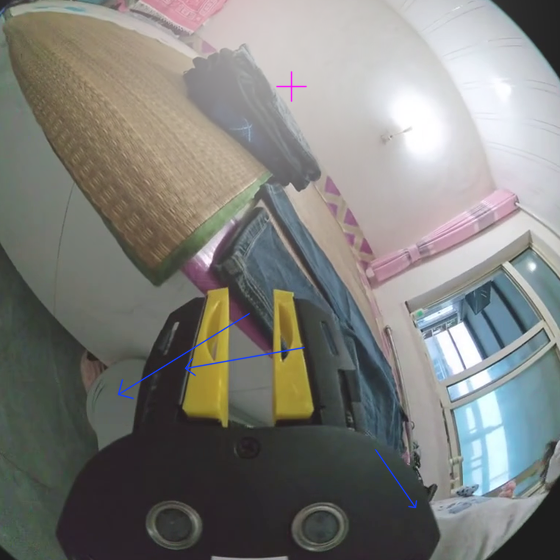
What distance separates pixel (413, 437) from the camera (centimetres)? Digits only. 115
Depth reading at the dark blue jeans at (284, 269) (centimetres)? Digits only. 35
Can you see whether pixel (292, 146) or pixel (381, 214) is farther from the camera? pixel (381, 214)
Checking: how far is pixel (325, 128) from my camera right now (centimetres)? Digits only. 197
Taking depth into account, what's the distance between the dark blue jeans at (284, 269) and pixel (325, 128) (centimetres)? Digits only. 241
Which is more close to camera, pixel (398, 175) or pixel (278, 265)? pixel (278, 265)
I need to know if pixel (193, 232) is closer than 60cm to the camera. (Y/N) Y.
